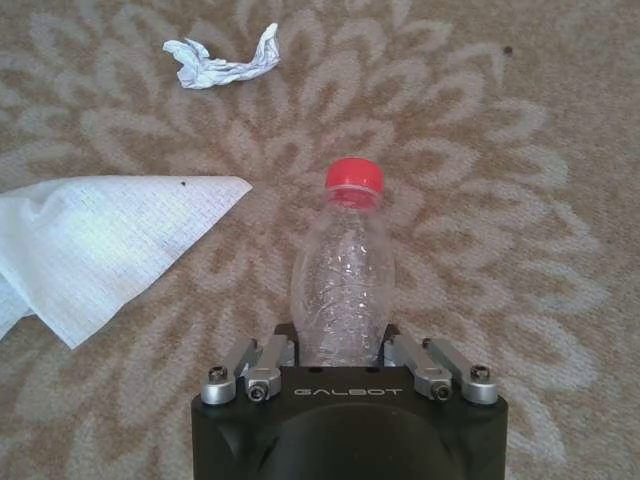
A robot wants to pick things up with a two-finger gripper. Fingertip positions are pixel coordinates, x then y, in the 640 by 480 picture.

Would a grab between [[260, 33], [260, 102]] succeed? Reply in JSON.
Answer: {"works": true}

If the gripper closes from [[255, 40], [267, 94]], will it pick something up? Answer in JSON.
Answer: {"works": true}

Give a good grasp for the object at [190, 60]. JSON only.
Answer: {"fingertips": [[224, 52], [232, 101]]}

